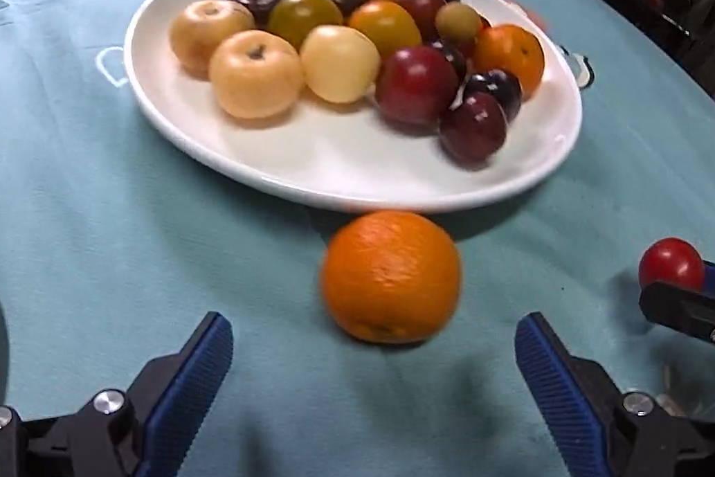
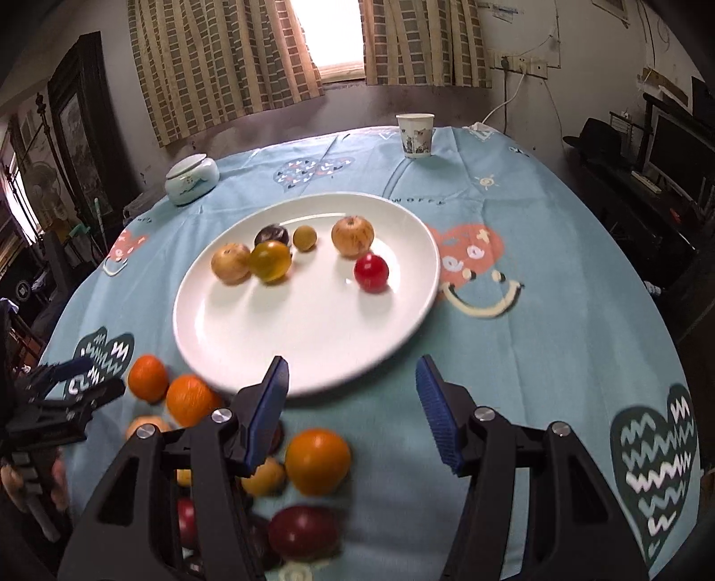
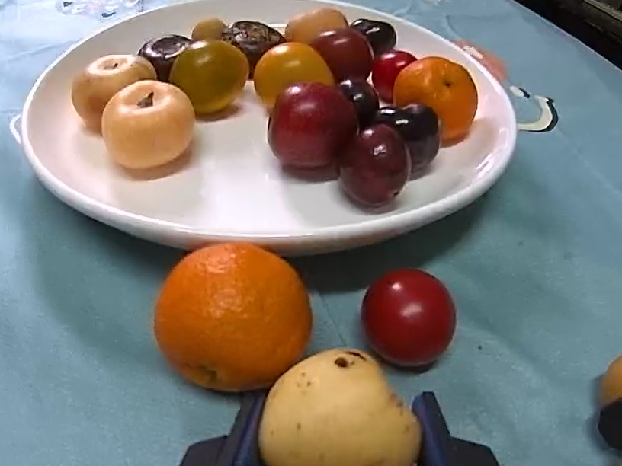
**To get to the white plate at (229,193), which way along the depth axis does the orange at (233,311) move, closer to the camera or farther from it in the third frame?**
Farther

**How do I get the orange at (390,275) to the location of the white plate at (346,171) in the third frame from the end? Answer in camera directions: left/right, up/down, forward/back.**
0.7 in to the left, then 1.3 in up, then 2.5 in forward

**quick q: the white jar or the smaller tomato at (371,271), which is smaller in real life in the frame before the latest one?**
The smaller tomato

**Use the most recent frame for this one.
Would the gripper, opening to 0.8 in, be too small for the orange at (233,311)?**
Yes

